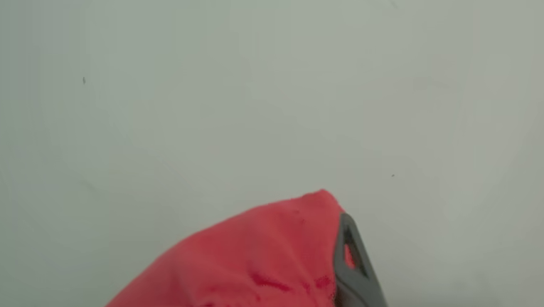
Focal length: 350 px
<question>What is the direct line distance between the spot at pixel 466,55 and the spot at pixel 481,191 in cm? Return JSON.</question>
<answer>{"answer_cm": 29}</answer>
<question>What is the direct line distance between the spot at pixel 308,80 and the spot at pixel 381,6 in cm? Return JSON.</question>
<answer>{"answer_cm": 17}</answer>
<question>What is the direct line distance between the spot at pixel 416,137 and the spot at pixel 236,137 in cm? Return JSON.</question>
<answer>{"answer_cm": 33}</answer>
